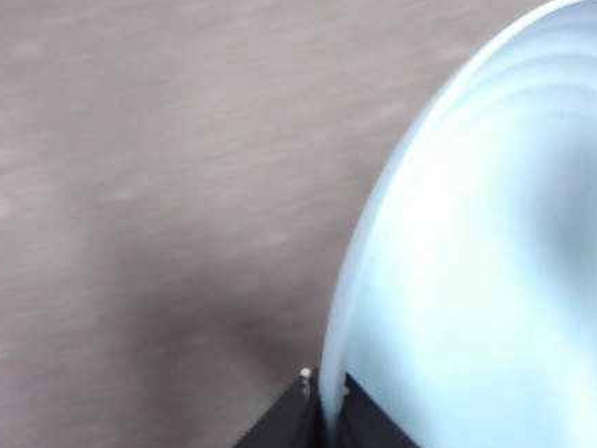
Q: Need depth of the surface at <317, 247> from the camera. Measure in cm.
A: About 38 centimetres.
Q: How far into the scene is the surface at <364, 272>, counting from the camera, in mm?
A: About 131 millimetres from the camera.
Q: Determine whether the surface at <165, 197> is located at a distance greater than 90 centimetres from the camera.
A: nope
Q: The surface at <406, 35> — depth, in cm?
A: 48 centimetres.
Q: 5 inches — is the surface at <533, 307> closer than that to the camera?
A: nope
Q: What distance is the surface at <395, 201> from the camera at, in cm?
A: It's 14 centimetres away.
